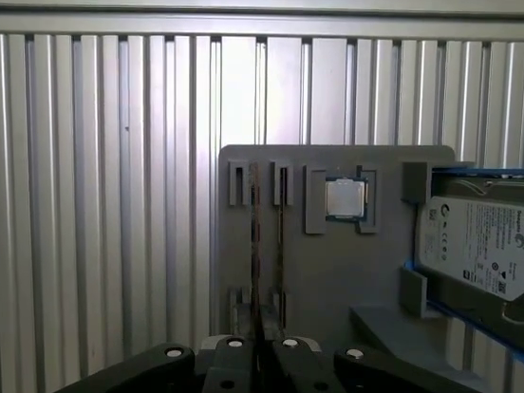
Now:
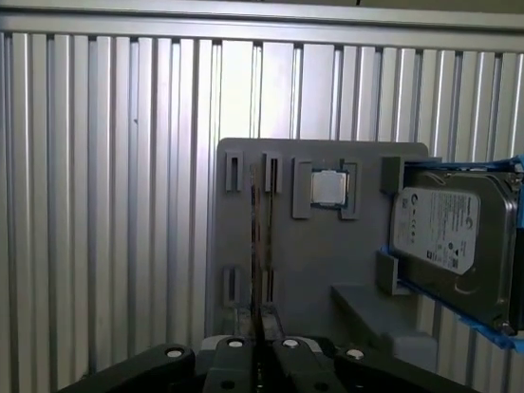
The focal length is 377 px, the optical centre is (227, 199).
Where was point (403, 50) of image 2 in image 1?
[424, 43]
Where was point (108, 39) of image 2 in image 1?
[94, 38]
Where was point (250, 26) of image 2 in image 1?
[252, 19]
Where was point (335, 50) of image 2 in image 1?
[348, 45]
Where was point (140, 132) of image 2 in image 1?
[132, 140]
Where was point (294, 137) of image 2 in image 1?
[304, 142]
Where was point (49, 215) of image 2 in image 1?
[33, 236]
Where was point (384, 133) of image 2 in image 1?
[405, 136]
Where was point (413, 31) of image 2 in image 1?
[434, 21]
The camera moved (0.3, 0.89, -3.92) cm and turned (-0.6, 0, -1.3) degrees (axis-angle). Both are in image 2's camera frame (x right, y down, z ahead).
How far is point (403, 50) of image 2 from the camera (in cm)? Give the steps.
In image 1: (424, 43)
Lens distortion: small
Without the rotation = (424, 43) rotated by (0.6, 0, 1.3) degrees = (428, 43)
Parallax in x = 428 − 403 = 25 px
Pixels from centre = 428 − 227 = 201 px
Depth = (focal length × move right − pixels from centre × move ahead) / parallax = (377 × 0.3 − 201 × (-3.92)) / 25 = (113.1 − (-787.92)) / 25 = 901.02 / 25 = 36.0 cm
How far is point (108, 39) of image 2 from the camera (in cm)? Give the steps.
In image 1: (94, 38)
Lens distortion: small
Without the rotation = (94, 38) rotated by (0.6, 0, 1.3) degrees = (97, 30)
Parallax in x = 97 − 108 = -11 px
Pixels from centre = 97 − 227 = -130 px
Depth = (focal length × move right − pixels from centre × move ahead) / parallax = (377 × 0.3 − (-130) × (-3.92)) / (-11) = (113.1 − 509.6) / (-11) = -396.5 / (-11) = 36.0 cm
